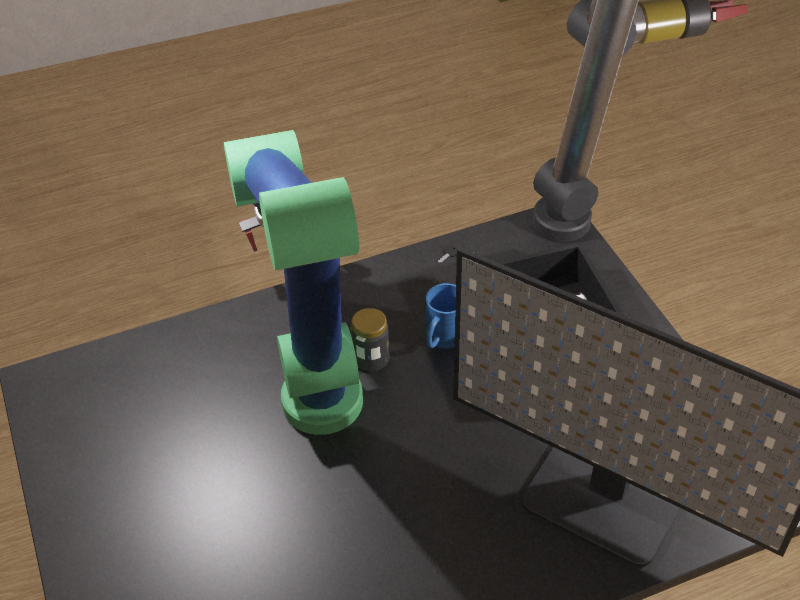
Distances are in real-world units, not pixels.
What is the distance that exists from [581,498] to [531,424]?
0.143 meters

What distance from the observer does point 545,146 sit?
3.687 m

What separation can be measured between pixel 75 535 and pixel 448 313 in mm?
699

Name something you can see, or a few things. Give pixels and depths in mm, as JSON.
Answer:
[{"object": "jar", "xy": [370, 339], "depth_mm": 1850}]

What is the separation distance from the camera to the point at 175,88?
3.950 metres

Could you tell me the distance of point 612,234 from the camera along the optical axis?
11.129ft

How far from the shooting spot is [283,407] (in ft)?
6.008

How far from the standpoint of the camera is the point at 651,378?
58.20 inches

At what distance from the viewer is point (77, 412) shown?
73.47 inches

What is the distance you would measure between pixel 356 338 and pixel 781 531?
73.2 centimetres

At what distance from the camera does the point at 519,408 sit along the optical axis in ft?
5.548

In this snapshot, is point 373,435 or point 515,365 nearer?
point 515,365

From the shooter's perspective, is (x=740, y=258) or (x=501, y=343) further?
(x=740, y=258)

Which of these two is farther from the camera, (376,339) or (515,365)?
(376,339)

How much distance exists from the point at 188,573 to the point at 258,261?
1772 millimetres

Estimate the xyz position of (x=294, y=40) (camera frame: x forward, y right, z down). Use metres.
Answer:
(4.141, -0.396, -0.975)

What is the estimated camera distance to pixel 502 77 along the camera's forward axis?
3956mm

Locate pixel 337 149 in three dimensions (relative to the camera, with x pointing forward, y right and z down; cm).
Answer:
(369.8, -21.0, -50.5)
